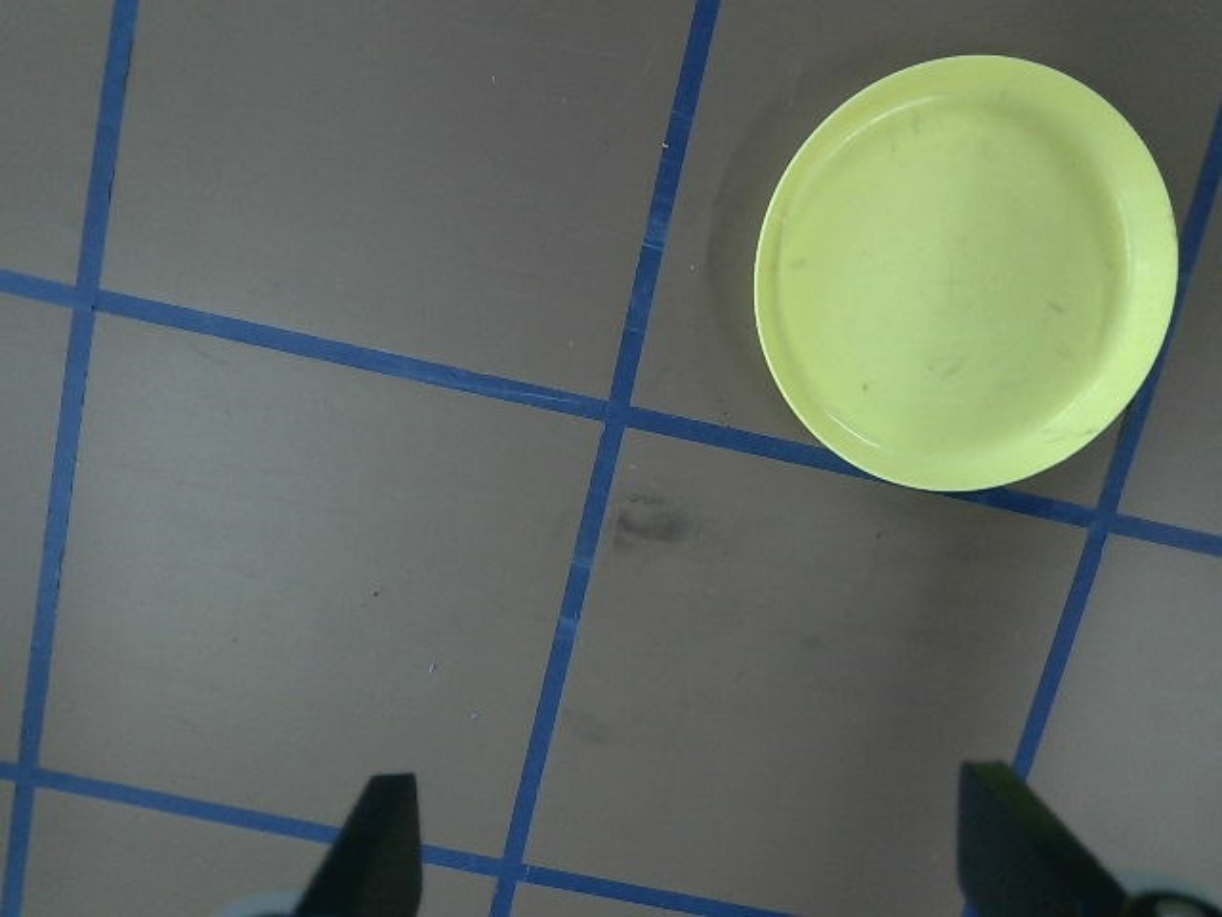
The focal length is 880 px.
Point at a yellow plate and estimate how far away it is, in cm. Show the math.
Pixel: (965, 258)
Edges: (810, 428), (1122, 116)
Size in pixels = √((1122 − 810)² + (428 − 116)²) = 441 px
Actual size ≈ 18.4 cm
Distance = focal length × actual size ÷ size in pixels = 880 × 18.4 ÷ 441 = 36.7 cm
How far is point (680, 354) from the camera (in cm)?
40.4
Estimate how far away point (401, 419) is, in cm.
40.8
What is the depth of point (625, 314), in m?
0.40
